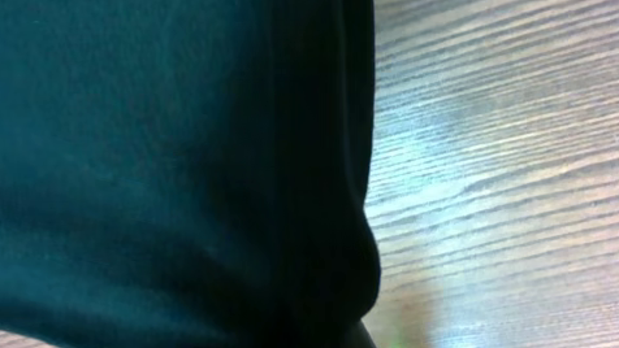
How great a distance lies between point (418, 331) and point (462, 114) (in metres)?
0.161

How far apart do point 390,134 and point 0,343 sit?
1.039ft

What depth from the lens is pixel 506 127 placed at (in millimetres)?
190

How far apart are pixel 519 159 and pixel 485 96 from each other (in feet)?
0.130

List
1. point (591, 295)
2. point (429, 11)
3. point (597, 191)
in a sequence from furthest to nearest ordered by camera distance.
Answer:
1. point (591, 295)
2. point (597, 191)
3. point (429, 11)

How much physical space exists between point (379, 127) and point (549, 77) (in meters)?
0.075

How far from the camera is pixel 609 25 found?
16.1 cm

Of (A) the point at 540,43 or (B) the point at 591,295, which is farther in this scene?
(B) the point at 591,295

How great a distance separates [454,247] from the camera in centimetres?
23.5

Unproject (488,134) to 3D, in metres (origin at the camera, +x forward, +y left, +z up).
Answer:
(0.192, -0.082, 0.018)

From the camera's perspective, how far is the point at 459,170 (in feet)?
0.672

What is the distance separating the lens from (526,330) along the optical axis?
27.6cm

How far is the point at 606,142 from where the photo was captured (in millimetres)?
192

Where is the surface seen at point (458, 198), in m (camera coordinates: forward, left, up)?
(0.215, -0.076, -0.012)

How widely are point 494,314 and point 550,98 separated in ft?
0.495

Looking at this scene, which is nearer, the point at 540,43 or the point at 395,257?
the point at 540,43

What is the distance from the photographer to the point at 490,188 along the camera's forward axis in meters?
0.211

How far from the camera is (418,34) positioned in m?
0.167

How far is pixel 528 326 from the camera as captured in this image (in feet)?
0.896

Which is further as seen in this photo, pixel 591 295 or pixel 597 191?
pixel 591 295

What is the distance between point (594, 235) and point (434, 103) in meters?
0.125

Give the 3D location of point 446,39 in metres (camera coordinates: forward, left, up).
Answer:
(0.167, -0.056, 0.054)

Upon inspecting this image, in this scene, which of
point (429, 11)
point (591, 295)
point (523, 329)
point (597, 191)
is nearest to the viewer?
point (429, 11)
